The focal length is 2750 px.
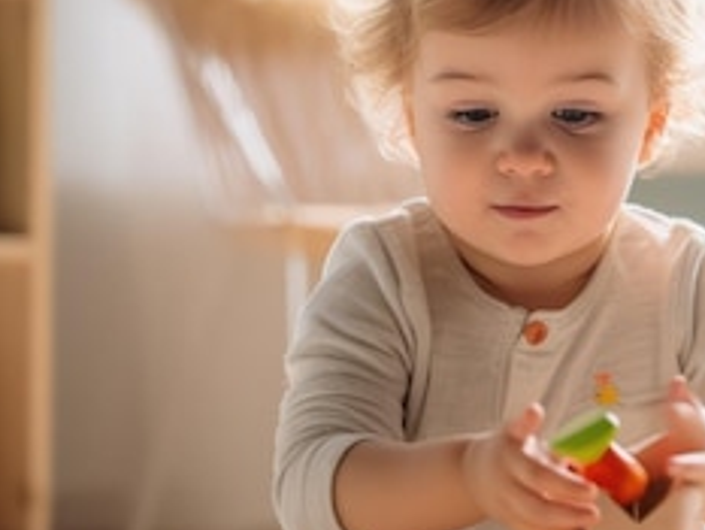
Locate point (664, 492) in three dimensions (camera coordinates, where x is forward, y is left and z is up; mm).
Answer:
(1397, -159, -116)

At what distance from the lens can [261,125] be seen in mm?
3075

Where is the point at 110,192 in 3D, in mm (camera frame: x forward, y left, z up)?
(3499, 307, 92)

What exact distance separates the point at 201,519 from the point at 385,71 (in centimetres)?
182

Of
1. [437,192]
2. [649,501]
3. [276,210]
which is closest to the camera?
[649,501]

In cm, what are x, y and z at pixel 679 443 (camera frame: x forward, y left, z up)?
(141, -17, -9)

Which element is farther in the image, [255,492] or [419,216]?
[255,492]

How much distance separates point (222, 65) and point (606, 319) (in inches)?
57.4

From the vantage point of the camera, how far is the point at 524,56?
63.2 inches

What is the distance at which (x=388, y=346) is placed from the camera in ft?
5.50

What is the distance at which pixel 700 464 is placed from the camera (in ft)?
4.56

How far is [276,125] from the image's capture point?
3078mm

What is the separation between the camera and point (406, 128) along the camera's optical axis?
1750mm

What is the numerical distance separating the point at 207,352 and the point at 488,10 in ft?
6.26

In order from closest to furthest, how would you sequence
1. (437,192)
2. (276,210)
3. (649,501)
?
(649,501) → (437,192) → (276,210)

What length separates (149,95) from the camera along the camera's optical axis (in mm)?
3466

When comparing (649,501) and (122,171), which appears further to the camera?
(122,171)

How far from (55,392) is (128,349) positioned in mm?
113

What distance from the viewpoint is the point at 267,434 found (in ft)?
11.4

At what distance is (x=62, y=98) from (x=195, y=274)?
0.92ft

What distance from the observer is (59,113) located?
350 centimetres

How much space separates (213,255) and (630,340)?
182 centimetres

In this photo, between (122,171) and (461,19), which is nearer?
(461,19)
